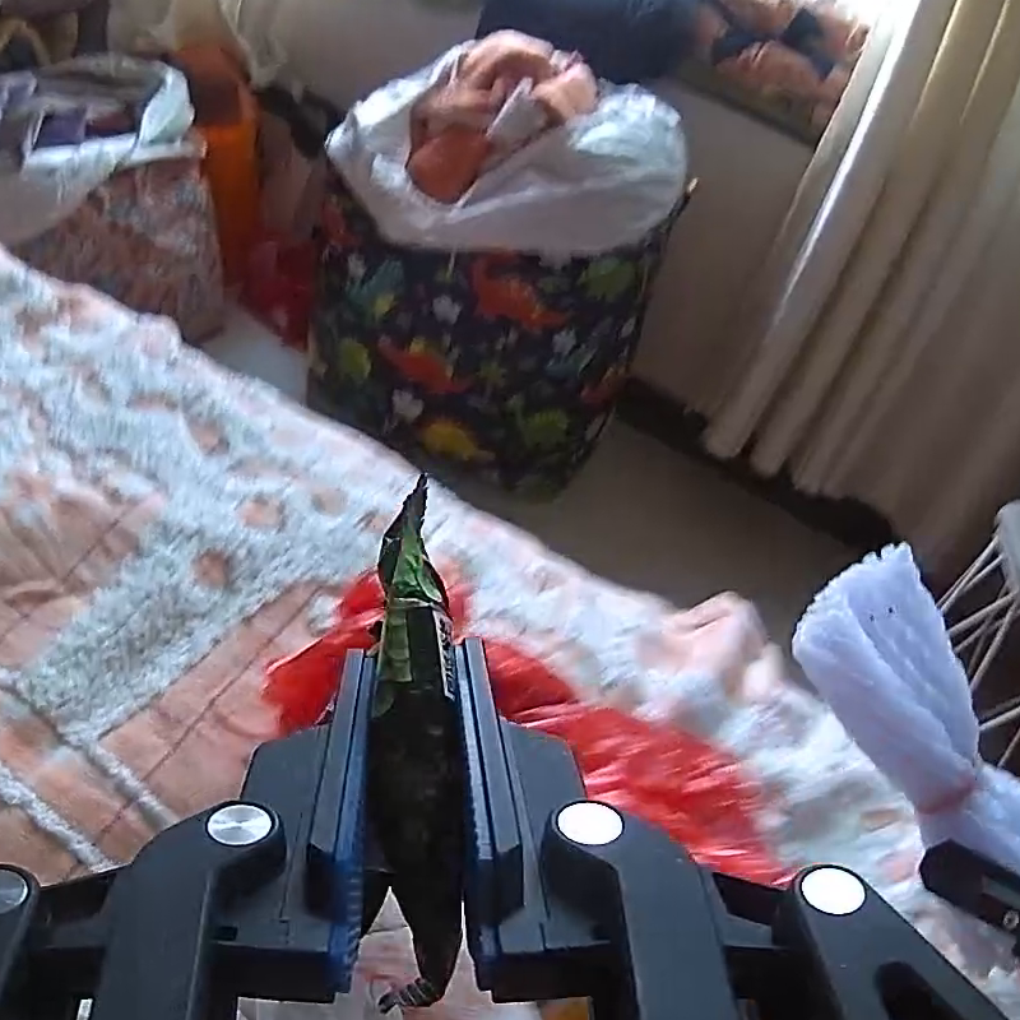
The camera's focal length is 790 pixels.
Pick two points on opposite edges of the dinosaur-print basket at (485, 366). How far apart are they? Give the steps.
Actual span ≈ 49.5 cm
Edge pixels: (314, 313), (637, 342)
Apparent span = √((637 − 314)² + (342 − 313)²) = 324 px
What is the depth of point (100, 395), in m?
0.340
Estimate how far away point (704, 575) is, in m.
1.208
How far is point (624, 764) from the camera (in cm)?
18.4
